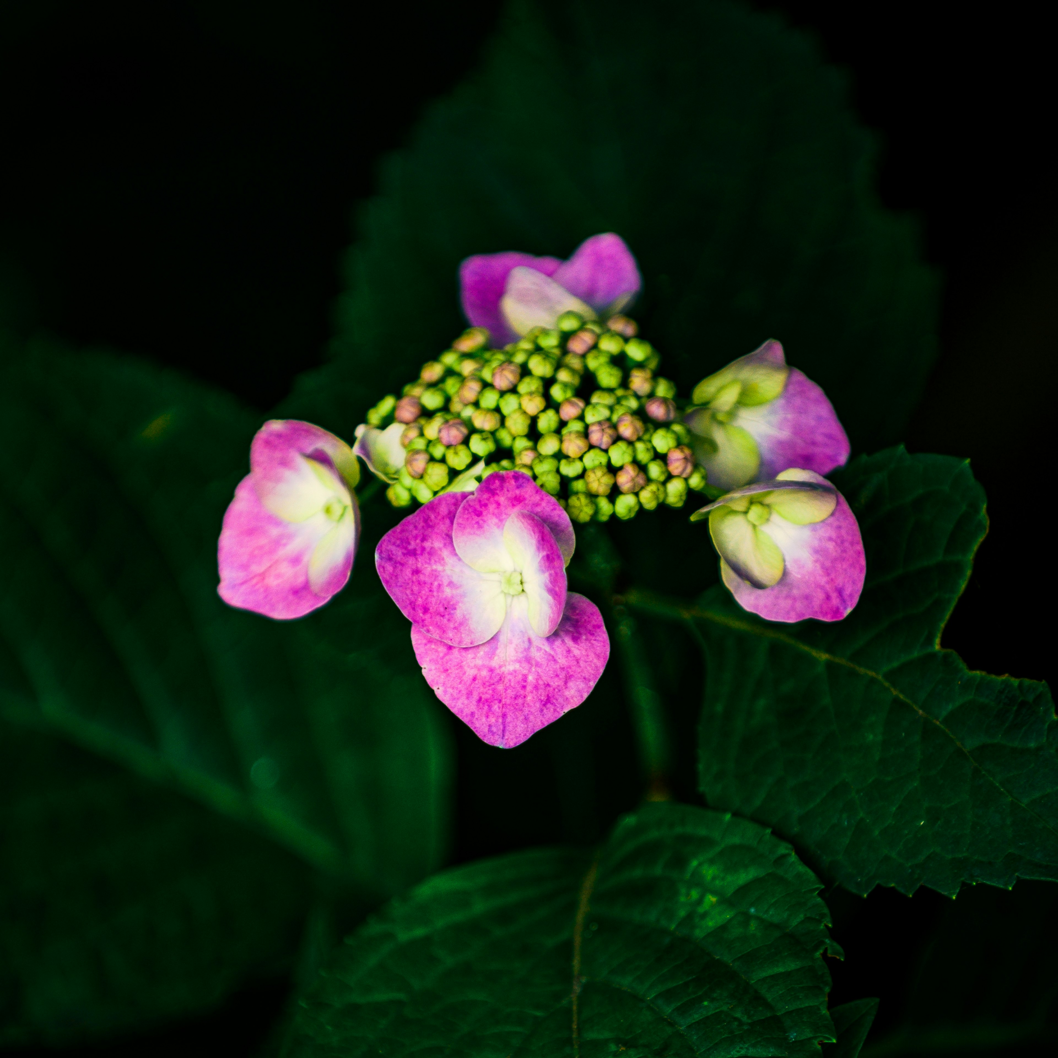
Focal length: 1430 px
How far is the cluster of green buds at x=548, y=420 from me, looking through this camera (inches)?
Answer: Roughly 8.5 in.
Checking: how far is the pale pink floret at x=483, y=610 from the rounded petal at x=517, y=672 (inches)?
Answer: Approximately 0.4 in.
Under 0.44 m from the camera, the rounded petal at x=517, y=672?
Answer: yes
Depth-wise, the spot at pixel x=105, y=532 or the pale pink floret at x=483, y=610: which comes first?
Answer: Going with the pale pink floret at x=483, y=610.
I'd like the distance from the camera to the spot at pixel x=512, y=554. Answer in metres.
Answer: About 0.201 m from the camera.
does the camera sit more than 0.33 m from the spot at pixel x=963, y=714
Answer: no
